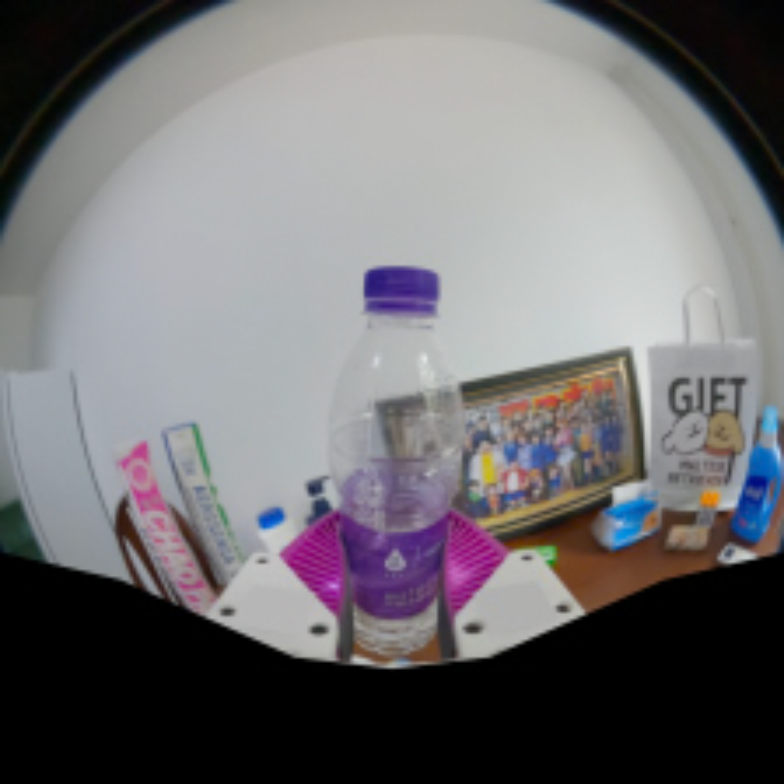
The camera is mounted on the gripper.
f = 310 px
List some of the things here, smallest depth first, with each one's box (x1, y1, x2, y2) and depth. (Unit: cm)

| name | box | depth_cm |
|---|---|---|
| white green long box | [164, 424, 245, 584] | 37.9 |
| blue tissue pack | [592, 497, 662, 550] | 38.4 |
| white bottle blue cap | [259, 508, 284, 528] | 47.7 |
| framed group photo | [455, 350, 644, 539] | 57.4 |

